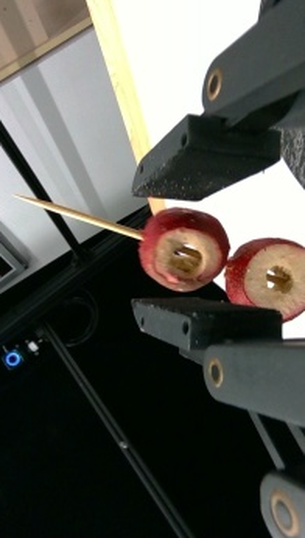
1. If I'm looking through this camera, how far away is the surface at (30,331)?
Approx. 154 centimeters.
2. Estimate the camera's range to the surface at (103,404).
Approx. 129 centimeters.
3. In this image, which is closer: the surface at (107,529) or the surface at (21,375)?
The surface at (107,529).
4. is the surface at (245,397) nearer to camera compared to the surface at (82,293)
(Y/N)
Y.
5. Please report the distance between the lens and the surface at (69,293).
Approx. 154 centimeters.
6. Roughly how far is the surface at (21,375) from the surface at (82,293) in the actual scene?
Approx. 45 centimeters.
